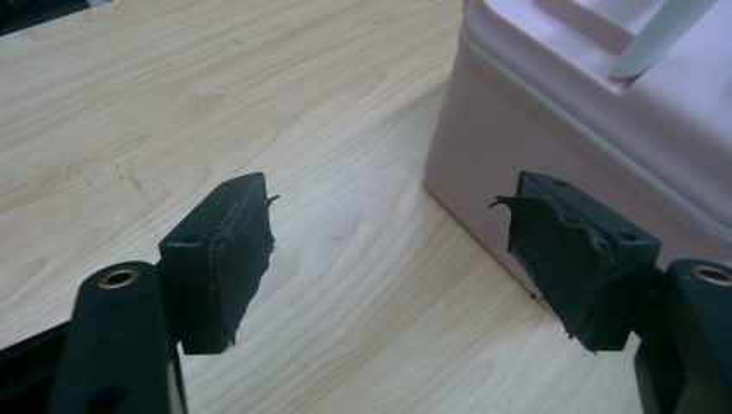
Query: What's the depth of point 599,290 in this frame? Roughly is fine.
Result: 7 centimetres
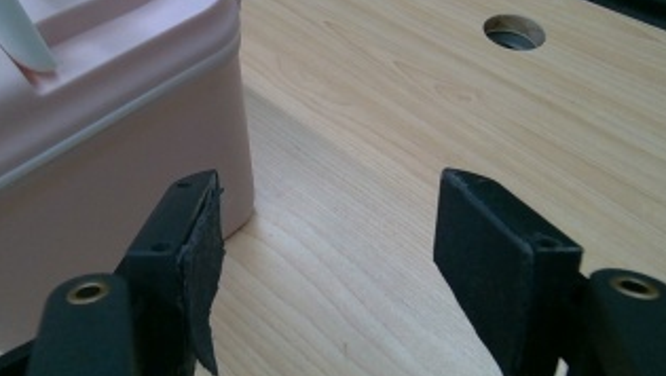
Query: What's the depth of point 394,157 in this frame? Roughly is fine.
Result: 31 centimetres
